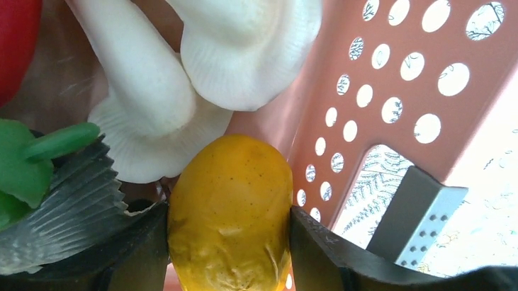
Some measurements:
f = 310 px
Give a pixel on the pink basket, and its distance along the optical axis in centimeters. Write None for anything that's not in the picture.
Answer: 371,93, 11.2 centimeters
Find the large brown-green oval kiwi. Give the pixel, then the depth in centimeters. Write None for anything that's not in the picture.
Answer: None
